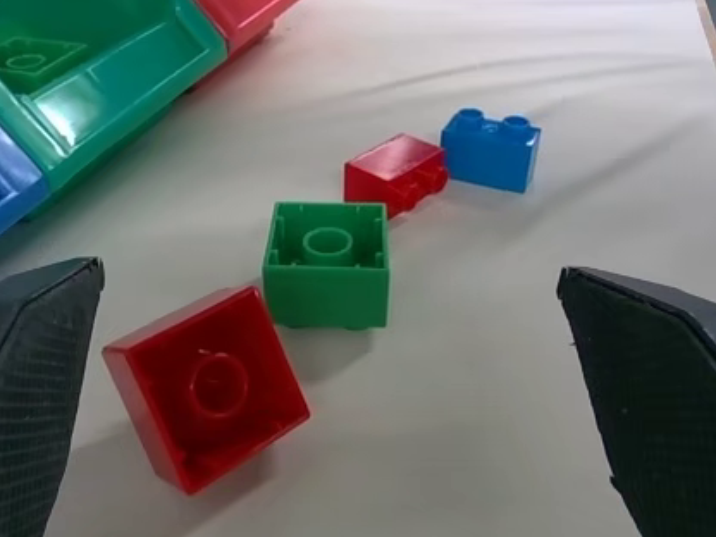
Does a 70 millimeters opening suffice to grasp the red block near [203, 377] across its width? Yep
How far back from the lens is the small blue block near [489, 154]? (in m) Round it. 0.24 meters
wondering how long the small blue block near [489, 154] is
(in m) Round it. 0.03 meters
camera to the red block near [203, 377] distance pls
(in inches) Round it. 6 inches
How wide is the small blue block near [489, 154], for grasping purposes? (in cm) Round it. 2 centimeters
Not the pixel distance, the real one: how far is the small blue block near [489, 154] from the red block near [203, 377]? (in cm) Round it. 15 centimeters
